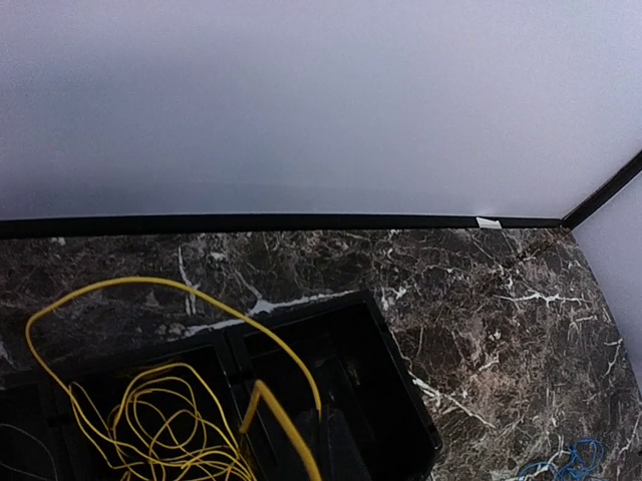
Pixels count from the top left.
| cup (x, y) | no cup in view |
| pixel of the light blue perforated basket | can't see any light blue perforated basket |
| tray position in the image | (x=351, y=371) |
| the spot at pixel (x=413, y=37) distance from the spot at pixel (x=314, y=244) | 236 millimetres |
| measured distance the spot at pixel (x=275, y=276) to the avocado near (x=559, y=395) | not in the image |
